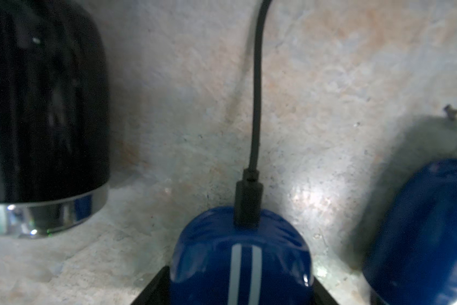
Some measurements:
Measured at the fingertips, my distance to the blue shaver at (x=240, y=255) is 42 mm.
